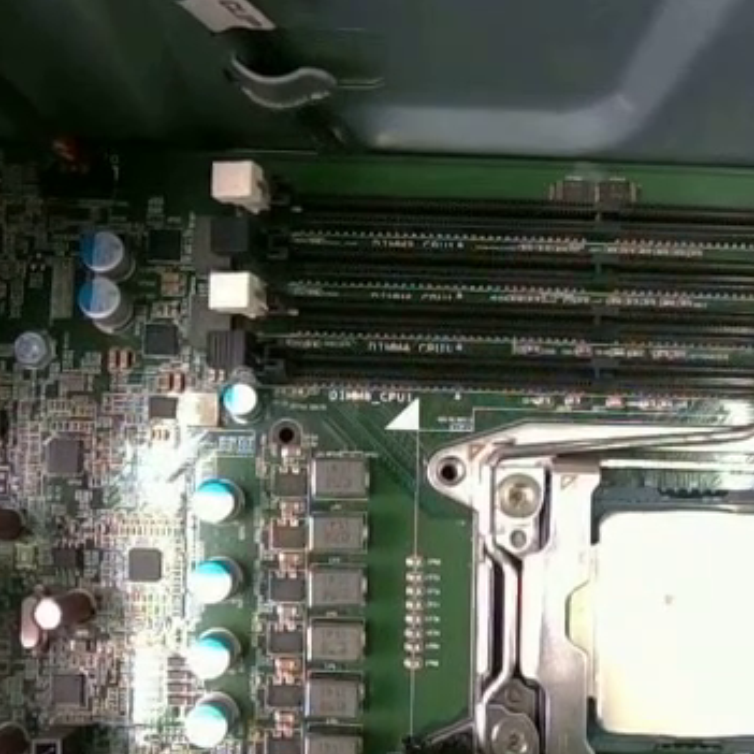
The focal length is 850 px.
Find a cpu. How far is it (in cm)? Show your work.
Location: (694, 619)
Edges: (685, 510), (685, 735)
Apparent span = 735 - 510 = 225 px
Real span ≈ 4.3 cm
Distance = focal length × real span / apparent span = 850 × 4.3 / 225 = 16.2 cm
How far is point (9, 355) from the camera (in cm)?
16.9
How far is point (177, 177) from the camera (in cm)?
17.1
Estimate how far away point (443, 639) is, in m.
0.168
